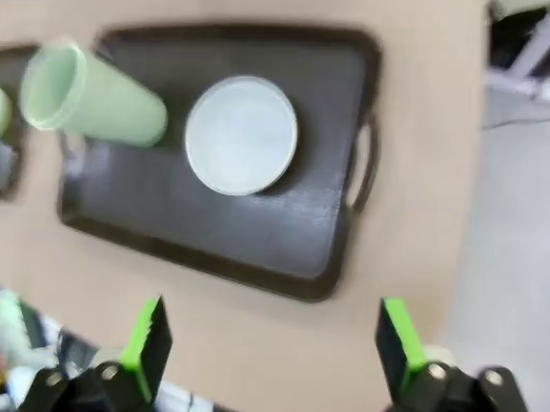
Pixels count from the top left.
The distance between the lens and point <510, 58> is 99.3 centimeters.
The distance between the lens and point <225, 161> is 40.9 centimeters.
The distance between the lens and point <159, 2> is 47.2 centimeters.
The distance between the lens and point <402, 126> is 37.3 centimeters.
